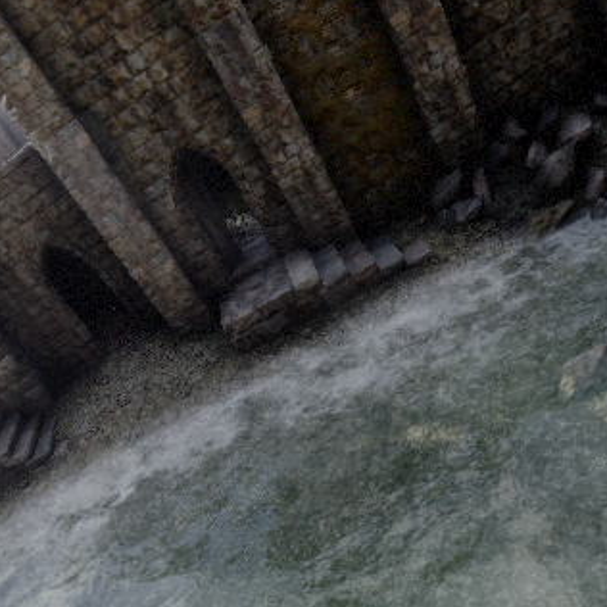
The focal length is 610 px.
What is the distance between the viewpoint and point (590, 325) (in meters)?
13.4

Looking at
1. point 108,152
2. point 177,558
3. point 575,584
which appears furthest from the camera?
point 108,152

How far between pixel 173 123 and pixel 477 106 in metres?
8.32

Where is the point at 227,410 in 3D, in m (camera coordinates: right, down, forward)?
(-2.07, 2.93, 16.18)

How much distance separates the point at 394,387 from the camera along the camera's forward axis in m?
14.3

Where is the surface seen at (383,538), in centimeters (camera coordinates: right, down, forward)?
(148, 441, 1098)

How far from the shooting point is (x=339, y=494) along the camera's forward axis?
12.3 metres

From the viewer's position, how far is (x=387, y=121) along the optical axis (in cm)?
1808

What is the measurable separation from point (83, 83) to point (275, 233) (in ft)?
20.8

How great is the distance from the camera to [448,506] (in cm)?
1099

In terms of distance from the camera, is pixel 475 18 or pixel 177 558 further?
pixel 475 18

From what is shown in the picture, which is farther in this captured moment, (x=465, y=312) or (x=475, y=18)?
(x=475, y=18)

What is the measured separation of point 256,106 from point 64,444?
11019mm

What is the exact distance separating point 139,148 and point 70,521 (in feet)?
33.5

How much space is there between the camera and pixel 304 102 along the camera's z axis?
17524 millimetres

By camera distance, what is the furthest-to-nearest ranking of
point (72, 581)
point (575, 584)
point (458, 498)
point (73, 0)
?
point (73, 0)
point (72, 581)
point (458, 498)
point (575, 584)

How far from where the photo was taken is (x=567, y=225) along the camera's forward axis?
16120 millimetres

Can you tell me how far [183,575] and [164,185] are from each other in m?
10.6

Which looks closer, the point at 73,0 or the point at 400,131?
the point at 73,0

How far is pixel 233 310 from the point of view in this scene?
17.8 meters

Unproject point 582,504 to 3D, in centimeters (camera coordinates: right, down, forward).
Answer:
(455, 332, 989)

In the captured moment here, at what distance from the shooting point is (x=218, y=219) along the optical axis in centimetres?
1974

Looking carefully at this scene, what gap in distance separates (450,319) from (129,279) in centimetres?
1008
